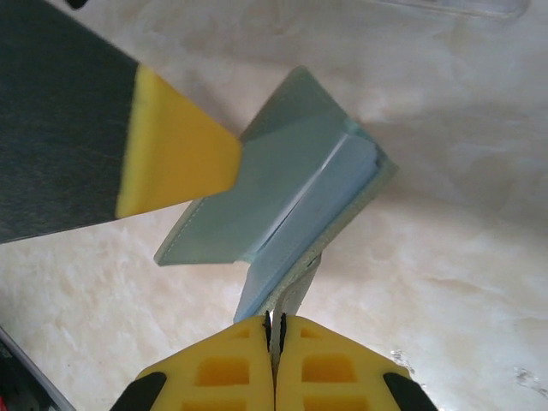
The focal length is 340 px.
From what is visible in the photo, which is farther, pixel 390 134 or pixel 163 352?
pixel 163 352

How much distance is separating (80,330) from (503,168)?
0.34m

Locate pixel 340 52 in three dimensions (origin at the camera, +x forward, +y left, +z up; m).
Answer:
(0.188, -0.037, 0.088)

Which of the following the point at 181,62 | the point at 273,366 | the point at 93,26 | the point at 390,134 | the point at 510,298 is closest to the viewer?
the point at 273,366

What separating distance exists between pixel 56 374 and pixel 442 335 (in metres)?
0.35

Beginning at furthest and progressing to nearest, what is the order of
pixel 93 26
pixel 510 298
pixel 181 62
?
1. pixel 93 26
2. pixel 181 62
3. pixel 510 298

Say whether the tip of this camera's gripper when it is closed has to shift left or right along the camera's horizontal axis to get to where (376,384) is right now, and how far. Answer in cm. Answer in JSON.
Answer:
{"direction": "right", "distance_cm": 1.7}

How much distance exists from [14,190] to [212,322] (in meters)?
0.18

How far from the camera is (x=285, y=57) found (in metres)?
0.20

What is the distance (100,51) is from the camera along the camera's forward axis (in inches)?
2.79

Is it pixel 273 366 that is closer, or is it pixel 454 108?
pixel 273 366

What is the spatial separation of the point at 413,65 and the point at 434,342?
139 mm

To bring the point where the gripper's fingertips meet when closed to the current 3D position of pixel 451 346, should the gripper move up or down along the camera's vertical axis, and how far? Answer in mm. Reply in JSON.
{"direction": "down", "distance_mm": 31}

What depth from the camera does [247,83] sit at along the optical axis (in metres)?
0.22

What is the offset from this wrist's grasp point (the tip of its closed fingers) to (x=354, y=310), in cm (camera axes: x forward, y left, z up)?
(9.0, -4.3, -2.0)

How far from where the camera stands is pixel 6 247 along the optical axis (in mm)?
371

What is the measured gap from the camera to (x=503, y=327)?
0.15 metres

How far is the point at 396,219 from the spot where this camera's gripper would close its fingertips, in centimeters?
10.6

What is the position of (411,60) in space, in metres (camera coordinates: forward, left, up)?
(0.170, -0.070, 0.076)

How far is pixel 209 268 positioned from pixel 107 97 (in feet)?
0.57

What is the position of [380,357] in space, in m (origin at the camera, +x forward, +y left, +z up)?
(0.068, -0.022, -0.030)

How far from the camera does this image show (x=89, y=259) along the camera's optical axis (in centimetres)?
29.9

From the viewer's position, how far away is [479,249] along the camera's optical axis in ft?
0.51

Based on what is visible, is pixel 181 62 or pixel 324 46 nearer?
pixel 324 46

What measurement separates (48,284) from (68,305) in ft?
0.12

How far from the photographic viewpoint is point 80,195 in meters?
0.07

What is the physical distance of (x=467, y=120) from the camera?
0.518ft
